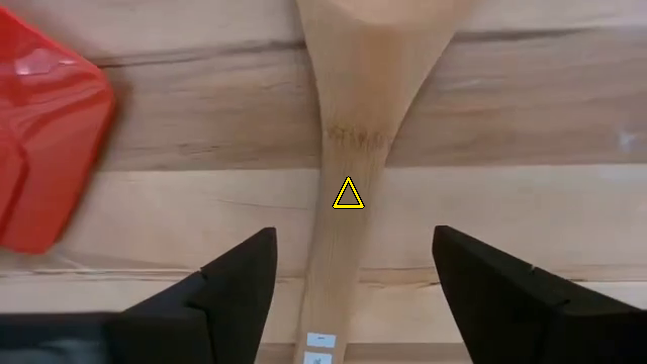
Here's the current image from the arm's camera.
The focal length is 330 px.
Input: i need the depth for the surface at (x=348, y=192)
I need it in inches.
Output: 4.9 in.
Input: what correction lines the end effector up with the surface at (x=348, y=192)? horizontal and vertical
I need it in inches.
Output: 0.1 in to the left; 0.3 in up.
